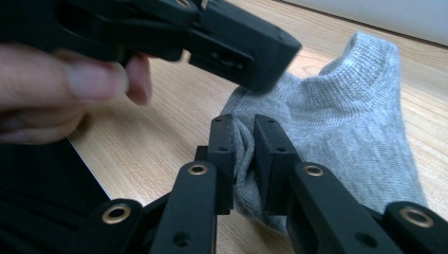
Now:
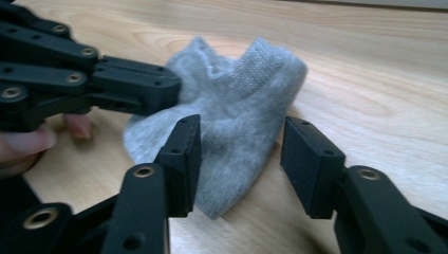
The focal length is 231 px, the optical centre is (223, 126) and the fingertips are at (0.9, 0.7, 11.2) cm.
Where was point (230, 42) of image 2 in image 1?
[318, 56]
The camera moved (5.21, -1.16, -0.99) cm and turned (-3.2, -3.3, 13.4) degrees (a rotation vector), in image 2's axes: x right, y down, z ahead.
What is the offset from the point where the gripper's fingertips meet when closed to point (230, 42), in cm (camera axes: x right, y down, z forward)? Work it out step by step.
In image 1: (318, 56)
Lens distortion: small
With the camera's turn undone = (318, 56) rotated by (3.2, 3.3, -13.4) degrees = (315, 17)
Disparity in x = 315 - 230 = 85 px
Pixels from centre = 315 - 223 = 92 px
Depth = (focal length × move right - pixels from centre × move ahead) / disparity = (231 × 5.21 - 92 × (-0.99)) / 85 = (1203.51 - (-91.08)) / 85 = 1294.59 / 85 = 15.2 cm
Right of the camera = (x - centre x) × depth / focal length = (230 - 223) × 15.2 / 231 = 0.5 cm
Down from the camera = (y - centre y) × depth / focal length = (42 - 126) × 15.2 / 231 = -5.5 cm
From the fingertips = (right, down, depth) - fingertips = (0.5, -5.5, 15.2) - (0.9, 0.7, 11.2) = (-0.4, -6.2, 4.0) cm
Between the fingers? no
